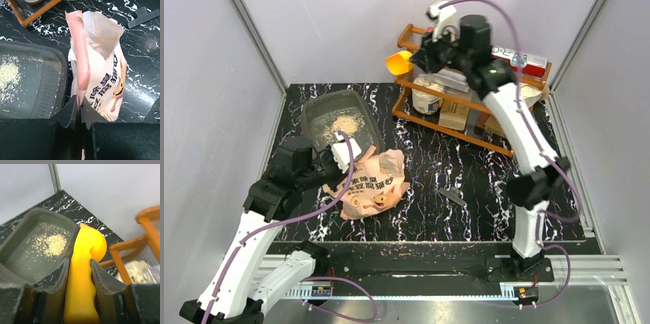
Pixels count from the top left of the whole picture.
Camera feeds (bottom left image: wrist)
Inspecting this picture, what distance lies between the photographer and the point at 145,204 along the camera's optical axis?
0.386m

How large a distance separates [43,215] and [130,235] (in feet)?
1.279

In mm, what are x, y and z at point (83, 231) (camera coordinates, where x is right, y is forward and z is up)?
(6, 190, 18)

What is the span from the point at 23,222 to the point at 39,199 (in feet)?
0.915

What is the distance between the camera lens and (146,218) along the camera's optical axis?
0.918ft

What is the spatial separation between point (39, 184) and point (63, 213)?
8.10 inches

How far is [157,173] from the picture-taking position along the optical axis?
308 millimetres

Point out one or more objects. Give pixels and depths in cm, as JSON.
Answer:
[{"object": "yellow-orange scoop", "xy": [82, 274], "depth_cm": 11.0}]

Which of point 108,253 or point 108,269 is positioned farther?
point 108,253

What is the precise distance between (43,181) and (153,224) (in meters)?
0.608

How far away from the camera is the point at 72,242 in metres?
0.472

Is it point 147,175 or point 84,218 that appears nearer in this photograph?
point 147,175

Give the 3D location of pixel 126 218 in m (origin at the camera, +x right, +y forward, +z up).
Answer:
(0.176, 0.486, 0.097)

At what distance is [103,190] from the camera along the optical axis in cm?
50.2

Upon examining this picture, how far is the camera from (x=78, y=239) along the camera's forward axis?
0.176 metres

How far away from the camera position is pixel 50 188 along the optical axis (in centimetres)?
75.4

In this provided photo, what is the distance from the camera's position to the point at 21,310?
3.6 centimetres

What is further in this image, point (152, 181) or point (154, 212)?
point (152, 181)
